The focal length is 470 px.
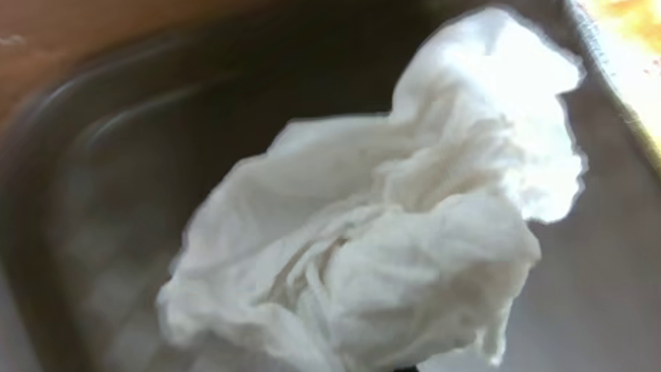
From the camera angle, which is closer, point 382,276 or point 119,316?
point 382,276

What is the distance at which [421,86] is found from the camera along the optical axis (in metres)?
0.10

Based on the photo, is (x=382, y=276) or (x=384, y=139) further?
(x=384, y=139)

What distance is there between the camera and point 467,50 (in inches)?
4.08

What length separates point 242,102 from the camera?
16.0cm

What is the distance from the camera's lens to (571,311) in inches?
6.29

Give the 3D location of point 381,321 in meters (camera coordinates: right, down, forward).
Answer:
(0.009, 0.023, 0.078)

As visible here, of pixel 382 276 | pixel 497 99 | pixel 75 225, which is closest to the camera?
pixel 382 276

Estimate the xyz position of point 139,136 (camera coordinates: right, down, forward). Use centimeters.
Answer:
(-6.4, -1.7, 16.0)

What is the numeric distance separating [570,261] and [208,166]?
13.0 centimetres

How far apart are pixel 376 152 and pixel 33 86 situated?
129 millimetres

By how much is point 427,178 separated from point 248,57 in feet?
0.29

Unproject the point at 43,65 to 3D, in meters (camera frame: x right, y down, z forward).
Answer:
(-0.098, -0.042, 0.162)

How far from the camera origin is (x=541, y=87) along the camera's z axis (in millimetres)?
113

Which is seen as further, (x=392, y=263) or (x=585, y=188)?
(x=585, y=188)

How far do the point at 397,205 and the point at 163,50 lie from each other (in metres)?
0.11

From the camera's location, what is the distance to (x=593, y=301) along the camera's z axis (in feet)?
0.52

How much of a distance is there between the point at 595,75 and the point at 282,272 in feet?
0.44

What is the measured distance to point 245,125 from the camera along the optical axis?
0.16 meters

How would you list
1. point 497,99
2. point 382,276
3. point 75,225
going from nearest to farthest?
point 382,276 < point 497,99 < point 75,225

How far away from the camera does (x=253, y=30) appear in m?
0.16

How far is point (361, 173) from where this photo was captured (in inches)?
4.13

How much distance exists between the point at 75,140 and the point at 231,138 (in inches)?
2.01
